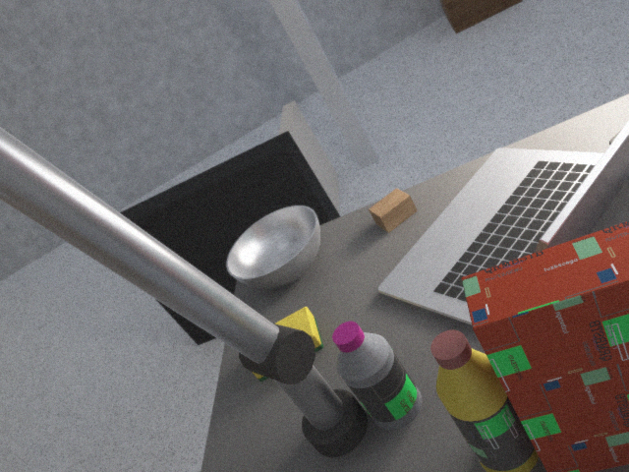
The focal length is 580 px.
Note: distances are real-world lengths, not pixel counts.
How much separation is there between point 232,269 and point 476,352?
534 millimetres

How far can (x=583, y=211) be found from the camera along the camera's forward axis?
553 millimetres

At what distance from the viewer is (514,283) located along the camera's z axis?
16.45 inches

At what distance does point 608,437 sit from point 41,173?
1.570 ft

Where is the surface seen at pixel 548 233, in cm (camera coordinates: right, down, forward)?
(19.3, -0.2, 48.1)

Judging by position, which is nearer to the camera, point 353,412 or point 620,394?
point 620,394

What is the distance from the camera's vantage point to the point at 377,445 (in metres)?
0.628

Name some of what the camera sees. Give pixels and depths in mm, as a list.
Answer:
- laptop (507,220): 774 mm
- bottle (481,406): 472 mm
- bowl (276,248): 1007 mm

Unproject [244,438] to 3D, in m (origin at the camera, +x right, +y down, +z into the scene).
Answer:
(-0.088, 0.254, 0.733)

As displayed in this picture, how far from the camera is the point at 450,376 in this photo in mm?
475

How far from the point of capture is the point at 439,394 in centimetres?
49.6

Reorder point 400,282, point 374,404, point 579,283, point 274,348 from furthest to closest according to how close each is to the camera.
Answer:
point 400,282 > point 374,404 > point 274,348 > point 579,283

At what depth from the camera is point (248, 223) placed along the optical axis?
6.840 feet

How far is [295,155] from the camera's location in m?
1.974

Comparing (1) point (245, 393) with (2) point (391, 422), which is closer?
(2) point (391, 422)

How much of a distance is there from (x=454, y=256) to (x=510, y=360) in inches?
14.19

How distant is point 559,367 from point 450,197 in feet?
1.635

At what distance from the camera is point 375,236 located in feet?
3.006
